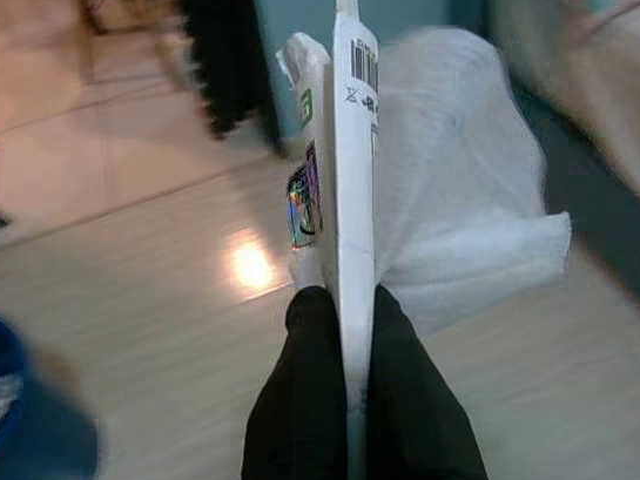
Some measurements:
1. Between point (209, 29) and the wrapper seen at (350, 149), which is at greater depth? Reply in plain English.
That's point (209, 29).
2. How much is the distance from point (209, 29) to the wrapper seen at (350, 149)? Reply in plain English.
Roughly 102.0 cm.
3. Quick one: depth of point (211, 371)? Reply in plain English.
Looks like 85.3 cm.
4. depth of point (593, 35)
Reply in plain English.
Close to 69.8 cm.
